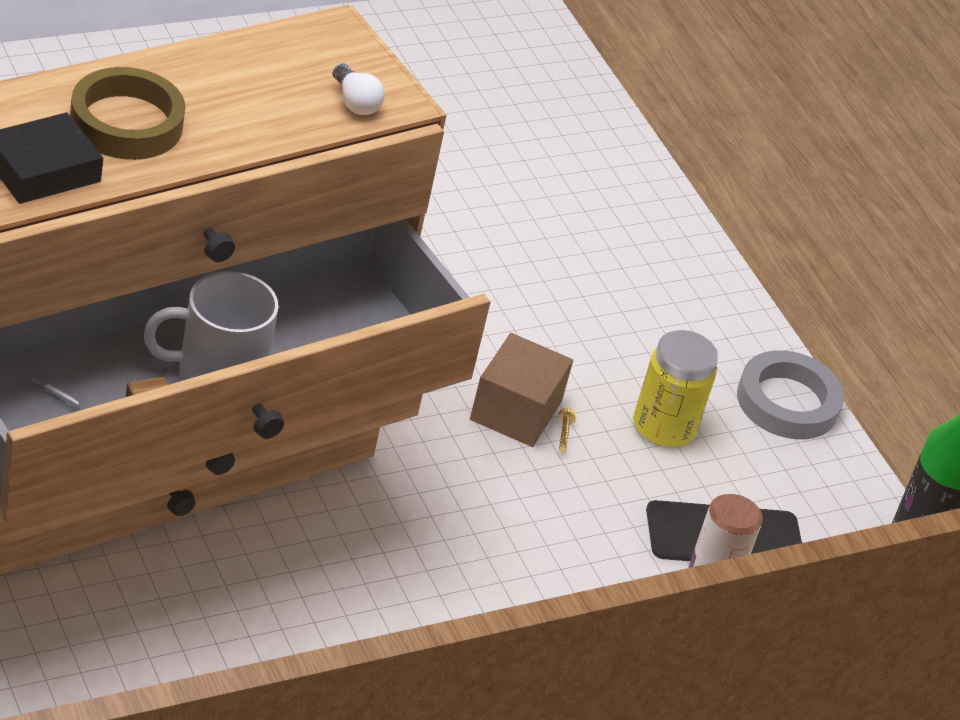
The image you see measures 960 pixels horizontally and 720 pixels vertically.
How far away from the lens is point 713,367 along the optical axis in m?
2.769

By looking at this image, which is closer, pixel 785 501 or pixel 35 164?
pixel 35 164

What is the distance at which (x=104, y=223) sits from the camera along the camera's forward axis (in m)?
2.286

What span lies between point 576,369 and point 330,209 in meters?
0.540

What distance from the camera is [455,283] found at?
2494mm

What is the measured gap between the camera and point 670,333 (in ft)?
9.162

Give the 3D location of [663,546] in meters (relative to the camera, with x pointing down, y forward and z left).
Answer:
(0.188, 2.716, -0.185)

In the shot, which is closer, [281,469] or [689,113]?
[281,469]

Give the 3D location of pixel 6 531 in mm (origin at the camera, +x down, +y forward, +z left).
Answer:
(154, 2407, 424)

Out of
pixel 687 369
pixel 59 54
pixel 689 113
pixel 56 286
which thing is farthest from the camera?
pixel 689 113

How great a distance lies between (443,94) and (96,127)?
945 mm

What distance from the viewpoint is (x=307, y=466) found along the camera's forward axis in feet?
8.810

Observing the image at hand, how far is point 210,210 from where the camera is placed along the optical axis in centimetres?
234.8

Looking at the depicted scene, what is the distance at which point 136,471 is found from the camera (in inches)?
92.18

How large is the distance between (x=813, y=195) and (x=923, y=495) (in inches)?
62.87

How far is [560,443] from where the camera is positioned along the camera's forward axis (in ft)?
9.161

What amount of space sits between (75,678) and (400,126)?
0.588 meters
